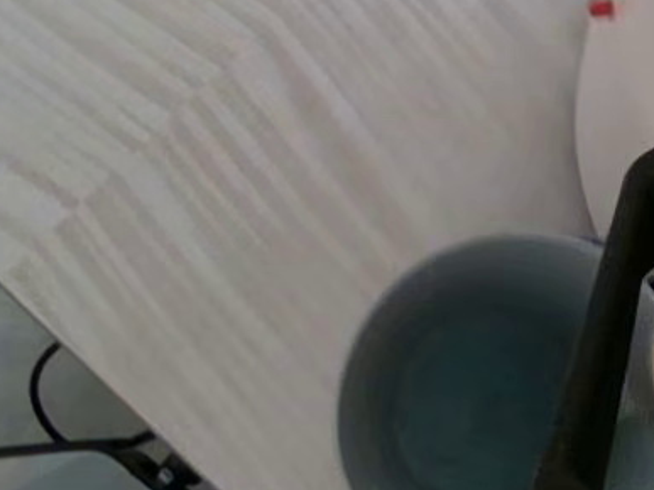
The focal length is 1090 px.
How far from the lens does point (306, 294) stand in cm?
41.1

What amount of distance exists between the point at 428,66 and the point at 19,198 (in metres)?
0.157

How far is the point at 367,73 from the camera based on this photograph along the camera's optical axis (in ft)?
1.381

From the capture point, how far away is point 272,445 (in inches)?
15.89

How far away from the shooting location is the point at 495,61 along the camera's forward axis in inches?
16.20

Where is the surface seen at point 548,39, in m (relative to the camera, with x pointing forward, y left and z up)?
(0.409, -0.083, 0.079)

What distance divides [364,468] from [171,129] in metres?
0.223

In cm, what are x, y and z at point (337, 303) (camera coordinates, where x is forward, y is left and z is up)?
(40.8, -0.5, -2.1)

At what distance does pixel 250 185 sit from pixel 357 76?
5.6 centimetres

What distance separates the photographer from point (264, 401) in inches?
16.04

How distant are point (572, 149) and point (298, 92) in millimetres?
105

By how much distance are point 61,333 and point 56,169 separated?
6.1cm

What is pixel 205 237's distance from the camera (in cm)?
42.3

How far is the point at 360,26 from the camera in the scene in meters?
0.425

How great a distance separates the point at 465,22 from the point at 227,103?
0.094m

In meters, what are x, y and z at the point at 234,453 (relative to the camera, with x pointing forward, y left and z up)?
(0.406, 0.031, -0.073)

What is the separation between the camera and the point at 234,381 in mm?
411

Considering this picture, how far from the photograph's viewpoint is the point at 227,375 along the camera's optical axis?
412 millimetres
